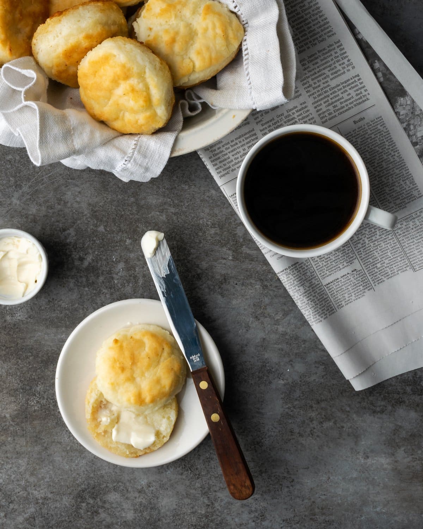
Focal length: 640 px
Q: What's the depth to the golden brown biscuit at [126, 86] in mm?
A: 397 millimeters
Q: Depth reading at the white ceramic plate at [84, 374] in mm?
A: 485 millimeters
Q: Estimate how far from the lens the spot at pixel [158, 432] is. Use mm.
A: 474 millimeters
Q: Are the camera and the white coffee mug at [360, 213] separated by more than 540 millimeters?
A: No
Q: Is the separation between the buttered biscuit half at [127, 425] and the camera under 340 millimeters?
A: No
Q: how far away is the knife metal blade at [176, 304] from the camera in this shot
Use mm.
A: 472 millimeters
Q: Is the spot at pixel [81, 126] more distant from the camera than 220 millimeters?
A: Yes
